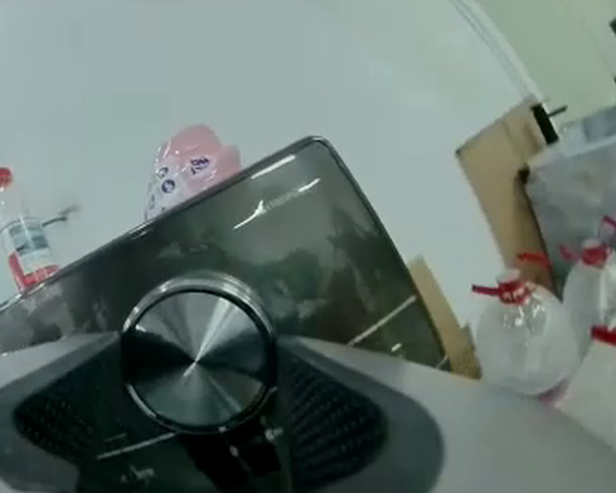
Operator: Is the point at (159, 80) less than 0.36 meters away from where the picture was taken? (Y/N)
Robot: N.
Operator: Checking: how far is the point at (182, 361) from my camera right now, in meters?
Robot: 0.084 meters.
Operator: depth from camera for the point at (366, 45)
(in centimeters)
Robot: 95.4 centimeters.
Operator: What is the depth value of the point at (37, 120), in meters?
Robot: 0.646 meters.
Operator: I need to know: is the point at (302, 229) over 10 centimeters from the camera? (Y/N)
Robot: Y.
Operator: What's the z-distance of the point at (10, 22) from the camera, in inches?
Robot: 21.2 inches.
